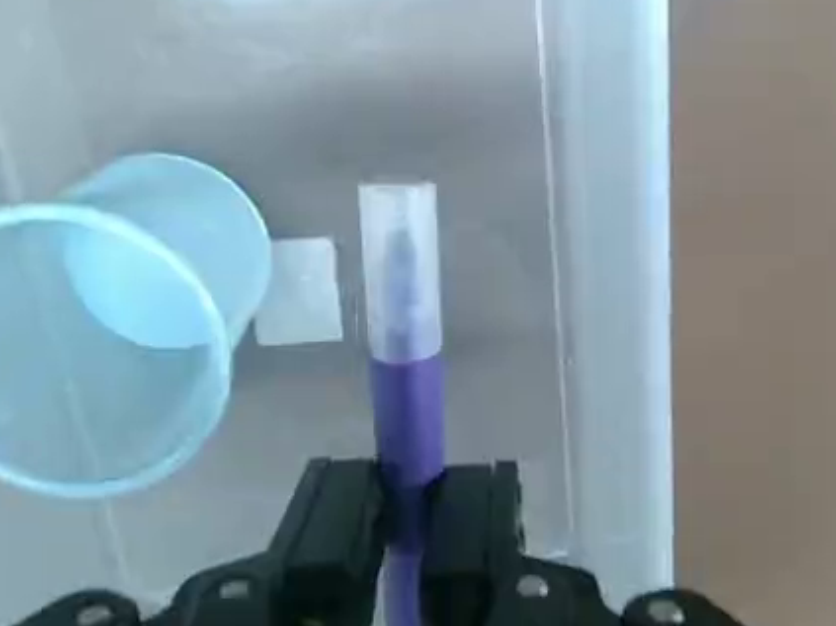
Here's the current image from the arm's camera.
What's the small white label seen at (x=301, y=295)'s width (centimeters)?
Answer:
2.9 cm
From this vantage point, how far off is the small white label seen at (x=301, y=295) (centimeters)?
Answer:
31.3 cm
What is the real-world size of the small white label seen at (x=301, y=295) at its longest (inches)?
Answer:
1.8 in
